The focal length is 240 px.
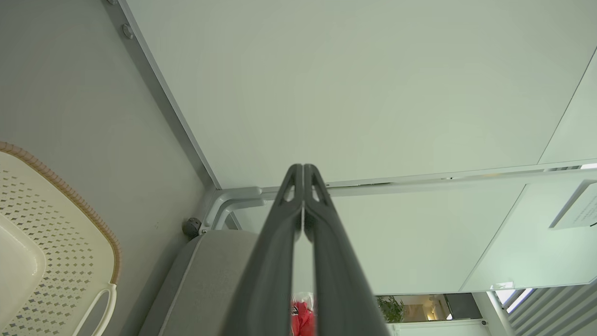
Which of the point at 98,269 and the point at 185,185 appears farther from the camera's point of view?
the point at 185,185

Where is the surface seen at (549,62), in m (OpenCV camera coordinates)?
(0.610, -0.256, 0.532)

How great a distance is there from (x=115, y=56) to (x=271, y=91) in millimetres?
391

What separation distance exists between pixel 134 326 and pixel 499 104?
1.082m

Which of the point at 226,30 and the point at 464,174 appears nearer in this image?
the point at 226,30

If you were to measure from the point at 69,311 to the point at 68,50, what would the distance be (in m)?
0.481

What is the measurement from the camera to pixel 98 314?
1.484 feet

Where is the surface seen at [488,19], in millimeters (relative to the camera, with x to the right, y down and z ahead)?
(418, -326, 488)

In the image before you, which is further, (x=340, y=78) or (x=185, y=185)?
(x=185, y=185)

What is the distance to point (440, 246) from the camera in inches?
42.00

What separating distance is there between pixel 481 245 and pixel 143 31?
1.460 m

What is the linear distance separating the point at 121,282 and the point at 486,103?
1.014m

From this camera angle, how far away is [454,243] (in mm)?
1046

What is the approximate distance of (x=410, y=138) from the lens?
0.716 metres

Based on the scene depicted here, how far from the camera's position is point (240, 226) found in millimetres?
1035

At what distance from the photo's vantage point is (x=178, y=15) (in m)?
0.512

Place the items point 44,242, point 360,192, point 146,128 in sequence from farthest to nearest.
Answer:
1. point 360,192
2. point 146,128
3. point 44,242

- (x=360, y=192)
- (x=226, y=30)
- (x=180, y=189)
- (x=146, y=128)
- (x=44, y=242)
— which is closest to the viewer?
(x=44, y=242)

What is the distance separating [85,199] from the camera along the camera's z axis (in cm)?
45.5

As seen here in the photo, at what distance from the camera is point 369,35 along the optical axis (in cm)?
53.1

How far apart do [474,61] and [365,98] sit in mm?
267

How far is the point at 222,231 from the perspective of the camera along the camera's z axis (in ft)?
2.280

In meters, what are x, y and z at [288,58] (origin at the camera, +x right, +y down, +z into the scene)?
(-0.025, -0.271, 0.571)
